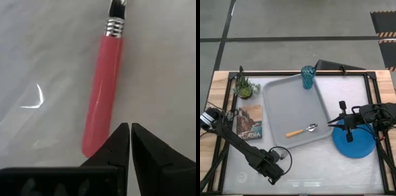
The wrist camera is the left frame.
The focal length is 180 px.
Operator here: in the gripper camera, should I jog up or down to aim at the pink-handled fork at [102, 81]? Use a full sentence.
In image space, the end effector points at the pink-handled fork at [102, 81] after moving up.
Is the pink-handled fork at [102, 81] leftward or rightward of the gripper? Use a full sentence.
To reach the pink-handled fork at [102, 81], the hand has to go left.
